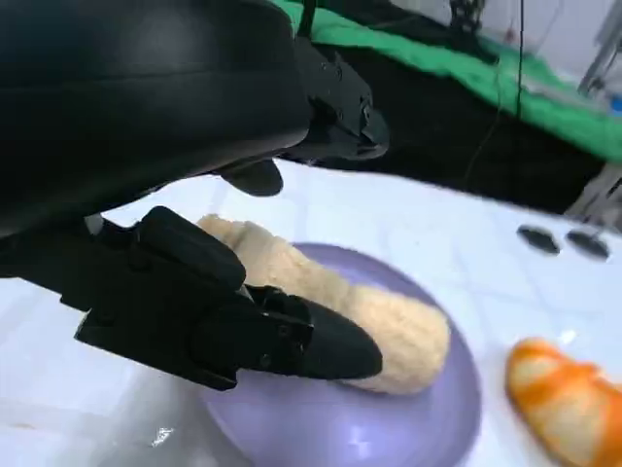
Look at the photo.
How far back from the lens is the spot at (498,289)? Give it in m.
0.390
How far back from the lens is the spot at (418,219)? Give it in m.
0.468
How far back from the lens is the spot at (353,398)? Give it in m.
0.252
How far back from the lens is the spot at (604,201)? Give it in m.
0.811
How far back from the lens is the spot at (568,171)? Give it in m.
0.793
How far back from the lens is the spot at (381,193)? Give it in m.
0.502
